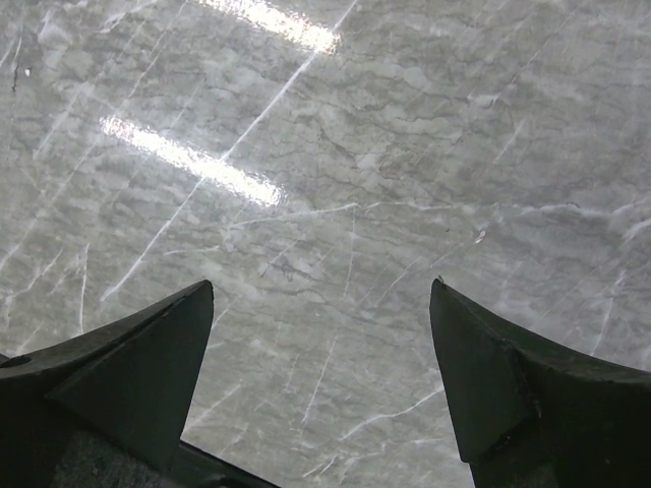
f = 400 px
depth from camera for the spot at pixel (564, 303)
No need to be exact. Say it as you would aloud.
twenty-six centimetres
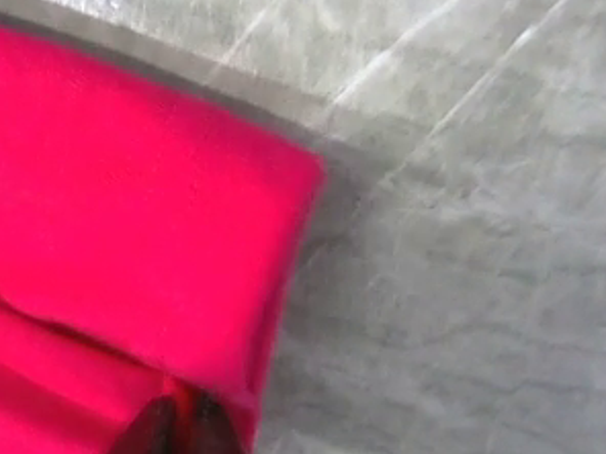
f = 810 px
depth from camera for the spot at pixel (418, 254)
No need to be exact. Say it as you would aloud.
thirteen centimetres
